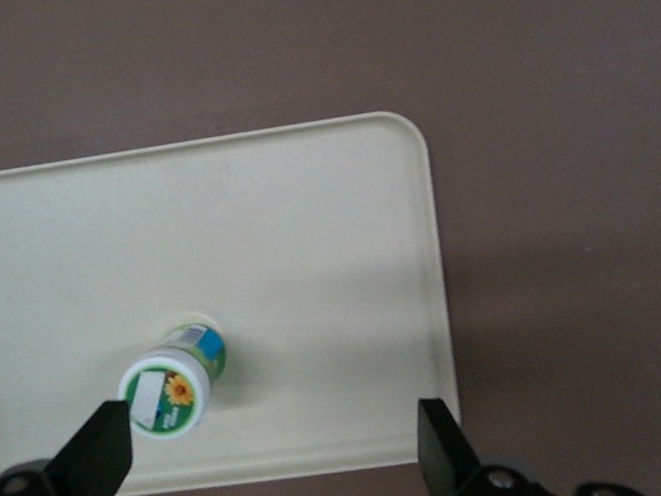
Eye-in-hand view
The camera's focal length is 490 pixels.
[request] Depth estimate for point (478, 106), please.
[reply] About 368 millimetres
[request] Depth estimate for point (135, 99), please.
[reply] About 362 millimetres
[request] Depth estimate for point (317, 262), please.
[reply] About 378 millimetres
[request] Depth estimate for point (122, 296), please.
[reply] About 379 millimetres
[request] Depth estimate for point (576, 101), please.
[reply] About 369 millimetres
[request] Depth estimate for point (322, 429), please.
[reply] About 394 millimetres
